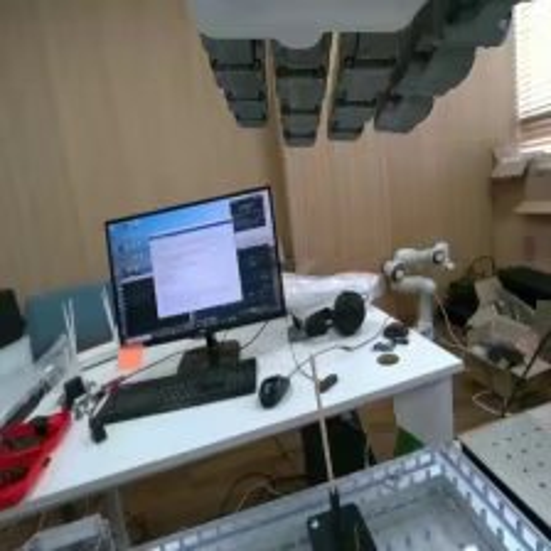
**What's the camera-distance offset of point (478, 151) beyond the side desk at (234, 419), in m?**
I'd say 2.13 m.

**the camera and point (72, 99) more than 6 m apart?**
no

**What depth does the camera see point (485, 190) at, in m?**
It's 2.97 m away.

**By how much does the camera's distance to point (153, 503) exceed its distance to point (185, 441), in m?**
0.99 m, approximately.

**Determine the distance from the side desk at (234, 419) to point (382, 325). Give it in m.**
Estimated: 0.56 m.

